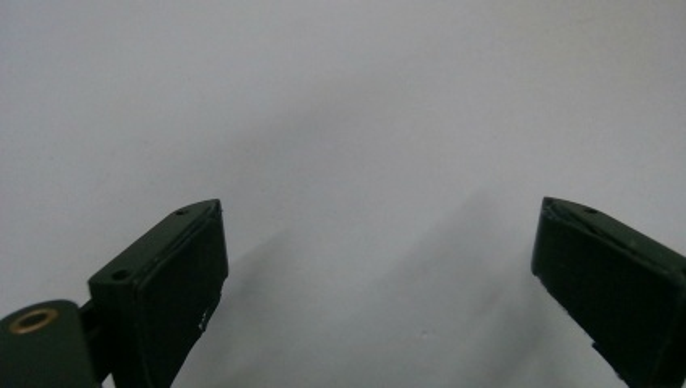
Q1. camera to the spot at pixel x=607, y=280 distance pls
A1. about 6.9 centimetres

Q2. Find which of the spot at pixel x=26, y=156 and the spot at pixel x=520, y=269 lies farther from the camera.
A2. the spot at pixel x=26, y=156

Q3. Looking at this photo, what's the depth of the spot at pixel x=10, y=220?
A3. about 12.2 centimetres

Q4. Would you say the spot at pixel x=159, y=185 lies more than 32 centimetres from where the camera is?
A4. no

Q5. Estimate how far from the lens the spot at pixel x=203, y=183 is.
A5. about 12.9 centimetres

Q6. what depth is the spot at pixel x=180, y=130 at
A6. about 14.1 centimetres

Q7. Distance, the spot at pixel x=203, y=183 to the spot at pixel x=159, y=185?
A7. about 1.6 centimetres

